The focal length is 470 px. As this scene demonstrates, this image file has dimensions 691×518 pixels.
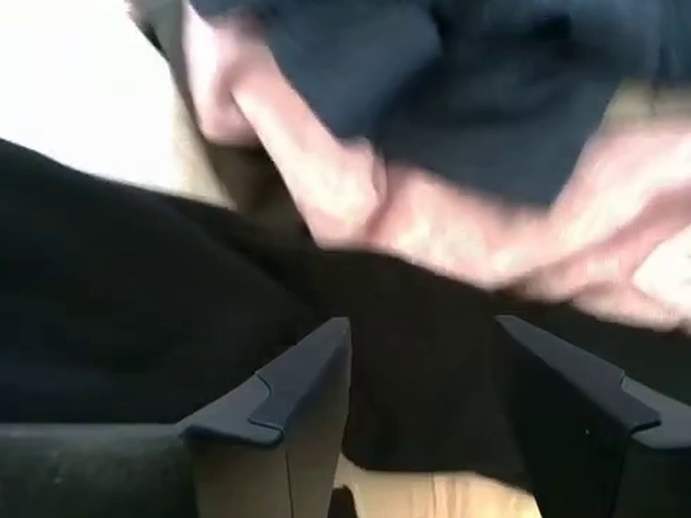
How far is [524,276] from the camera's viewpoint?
0.21 metres

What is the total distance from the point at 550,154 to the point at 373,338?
0.12 meters

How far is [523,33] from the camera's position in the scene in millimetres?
188

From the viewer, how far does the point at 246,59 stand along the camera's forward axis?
0.26 m

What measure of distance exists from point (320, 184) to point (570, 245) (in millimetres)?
122

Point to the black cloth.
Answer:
[123, 317]

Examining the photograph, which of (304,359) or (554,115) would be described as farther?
(554,115)

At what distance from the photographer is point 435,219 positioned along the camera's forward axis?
22.5 cm

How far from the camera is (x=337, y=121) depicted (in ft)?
0.72

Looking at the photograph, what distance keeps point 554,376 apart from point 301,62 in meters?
0.20

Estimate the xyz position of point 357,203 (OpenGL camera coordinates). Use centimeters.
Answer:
(0.6, 2.7, -23.0)

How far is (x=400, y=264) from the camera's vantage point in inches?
9.27

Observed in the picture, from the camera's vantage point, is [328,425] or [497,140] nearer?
[328,425]

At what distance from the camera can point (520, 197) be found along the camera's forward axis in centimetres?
19.8

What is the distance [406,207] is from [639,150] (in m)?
0.10

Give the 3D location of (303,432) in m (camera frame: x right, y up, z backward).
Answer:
(-0.006, -0.025, -0.068)

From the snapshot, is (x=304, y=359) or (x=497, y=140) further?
(x=497, y=140)

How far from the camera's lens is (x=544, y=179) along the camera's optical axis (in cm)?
19.4
